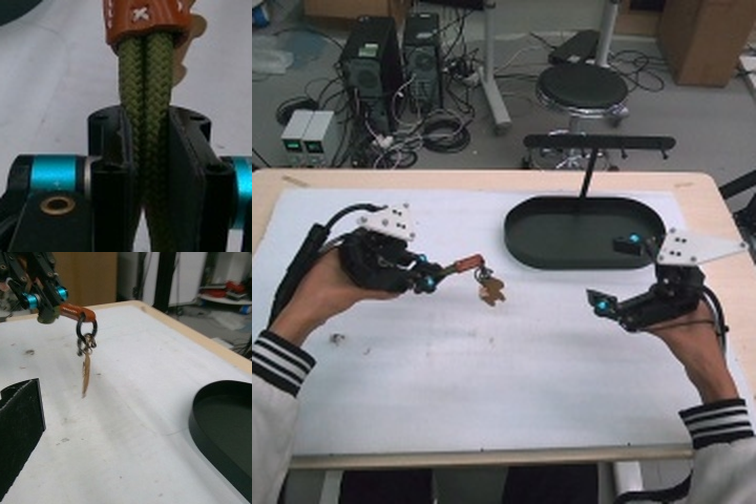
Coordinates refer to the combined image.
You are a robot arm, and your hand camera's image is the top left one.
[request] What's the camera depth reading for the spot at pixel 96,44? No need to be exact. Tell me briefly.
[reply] The spot at pixel 96,44 sits about 11 inches away.
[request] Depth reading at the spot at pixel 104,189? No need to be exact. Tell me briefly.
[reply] The camera is 3 inches from the spot at pixel 104,189.
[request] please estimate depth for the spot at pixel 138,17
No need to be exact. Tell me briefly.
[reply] Looks like 4 inches.
